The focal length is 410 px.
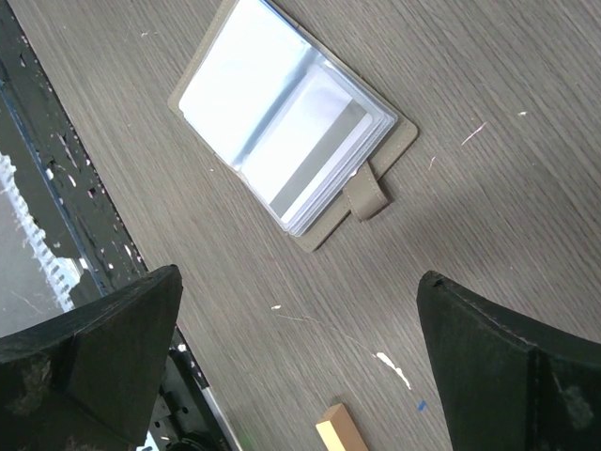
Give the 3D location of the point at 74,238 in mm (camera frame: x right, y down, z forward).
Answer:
(-212, 12, 383)

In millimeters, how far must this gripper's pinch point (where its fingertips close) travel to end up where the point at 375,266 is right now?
114

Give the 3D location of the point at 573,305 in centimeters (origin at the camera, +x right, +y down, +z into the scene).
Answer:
(14.1, 4.2, 20.6)

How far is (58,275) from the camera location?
400 millimetres

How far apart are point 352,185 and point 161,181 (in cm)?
16.6

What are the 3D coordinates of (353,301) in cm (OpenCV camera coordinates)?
(3.4, 4.9, 26.2)

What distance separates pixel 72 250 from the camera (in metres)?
0.39

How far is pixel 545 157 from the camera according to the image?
204mm

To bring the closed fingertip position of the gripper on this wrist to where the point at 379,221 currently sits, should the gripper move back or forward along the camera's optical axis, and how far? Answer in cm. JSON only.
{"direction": "forward", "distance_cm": 9.9}

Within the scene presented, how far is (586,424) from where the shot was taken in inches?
2.41

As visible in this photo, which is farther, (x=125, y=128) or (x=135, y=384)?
(x=125, y=128)

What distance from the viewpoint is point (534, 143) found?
0.675 feet

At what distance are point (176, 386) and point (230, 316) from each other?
0.276 feet

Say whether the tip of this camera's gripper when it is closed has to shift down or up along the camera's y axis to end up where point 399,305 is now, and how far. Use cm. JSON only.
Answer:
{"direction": "down", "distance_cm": 2.9}

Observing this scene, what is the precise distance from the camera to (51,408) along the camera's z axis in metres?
0.07

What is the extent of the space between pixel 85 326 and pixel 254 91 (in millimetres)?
206

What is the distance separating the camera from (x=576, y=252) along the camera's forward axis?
20.2cm

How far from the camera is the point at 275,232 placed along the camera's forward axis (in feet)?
0.93

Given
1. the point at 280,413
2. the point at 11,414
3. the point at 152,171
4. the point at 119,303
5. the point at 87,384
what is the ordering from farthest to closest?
the point at 152,171 > the point at 280,413 > the point at 119,303 > the point at 87,384 > the point at 11,414

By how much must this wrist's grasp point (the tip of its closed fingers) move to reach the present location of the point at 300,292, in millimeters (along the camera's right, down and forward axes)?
(2, 26, 130)

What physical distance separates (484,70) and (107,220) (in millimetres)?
316

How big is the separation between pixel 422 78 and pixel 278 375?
22.1 cm

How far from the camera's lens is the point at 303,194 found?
0.25 m

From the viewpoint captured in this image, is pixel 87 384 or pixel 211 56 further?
pixel 211 56

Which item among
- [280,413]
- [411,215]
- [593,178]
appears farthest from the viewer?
[280,413]

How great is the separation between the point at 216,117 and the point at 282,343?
165 millimetres

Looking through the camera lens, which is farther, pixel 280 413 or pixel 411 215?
pixel 280 413
